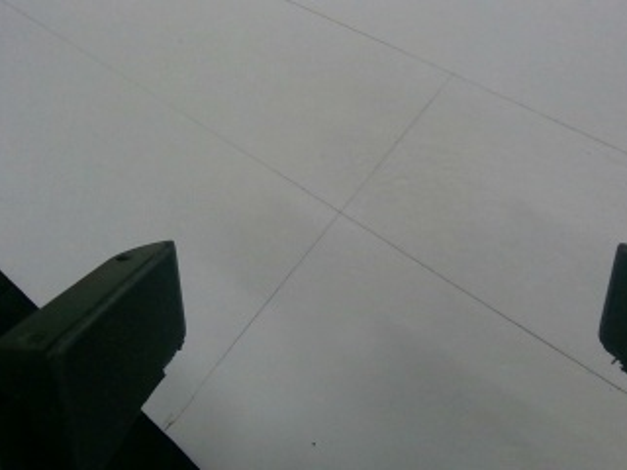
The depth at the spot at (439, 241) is seventeen centimetres.
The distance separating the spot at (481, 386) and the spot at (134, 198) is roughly seventeen centimetres.
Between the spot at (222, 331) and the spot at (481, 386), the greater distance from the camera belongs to the spot at (222, 331).
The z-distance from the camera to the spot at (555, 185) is seventeen centimetres.
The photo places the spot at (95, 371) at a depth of six centimetres.
